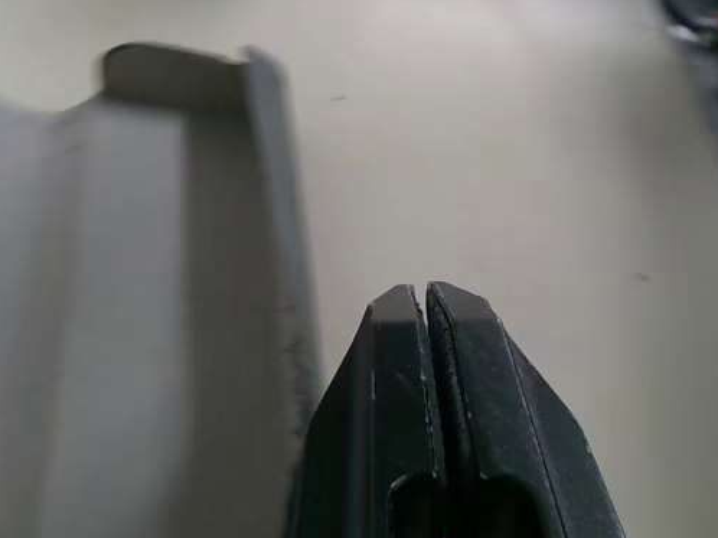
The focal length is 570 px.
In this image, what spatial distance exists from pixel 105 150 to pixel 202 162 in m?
0.03

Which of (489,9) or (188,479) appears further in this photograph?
(489,9)

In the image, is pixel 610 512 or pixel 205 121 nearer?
pixel 610 512

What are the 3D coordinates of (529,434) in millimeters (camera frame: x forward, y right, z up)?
(63, 19, -18)

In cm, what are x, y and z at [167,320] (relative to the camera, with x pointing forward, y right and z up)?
(15.0, -5.0, -1.4)

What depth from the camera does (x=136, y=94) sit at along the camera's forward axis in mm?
186

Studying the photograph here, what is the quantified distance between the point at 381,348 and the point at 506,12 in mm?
255

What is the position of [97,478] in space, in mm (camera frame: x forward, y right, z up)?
(126, -57, -46)

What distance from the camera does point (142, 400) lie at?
137 millimetres

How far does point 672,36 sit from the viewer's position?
29.9 cm

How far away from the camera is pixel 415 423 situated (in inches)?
2.47

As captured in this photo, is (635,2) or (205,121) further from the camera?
(635,2)

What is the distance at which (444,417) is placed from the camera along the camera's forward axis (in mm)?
66

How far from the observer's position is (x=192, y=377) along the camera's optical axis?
5.60 inches

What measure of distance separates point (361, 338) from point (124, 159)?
13.0 centimetres

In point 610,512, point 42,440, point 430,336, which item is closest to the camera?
point 610,512

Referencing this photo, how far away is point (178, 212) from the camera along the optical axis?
169 mm

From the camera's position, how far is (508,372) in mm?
70

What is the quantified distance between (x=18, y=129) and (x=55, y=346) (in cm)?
7.6

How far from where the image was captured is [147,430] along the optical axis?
0.13m

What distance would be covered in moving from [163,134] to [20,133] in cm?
4.1

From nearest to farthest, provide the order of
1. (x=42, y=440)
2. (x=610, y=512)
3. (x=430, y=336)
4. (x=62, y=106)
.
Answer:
1. (x=610, y=512)
2. (x=430, y=336)
3. (x=42, y=440)
4. (x=62, y=106)

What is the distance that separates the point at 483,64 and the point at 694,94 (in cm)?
11.1
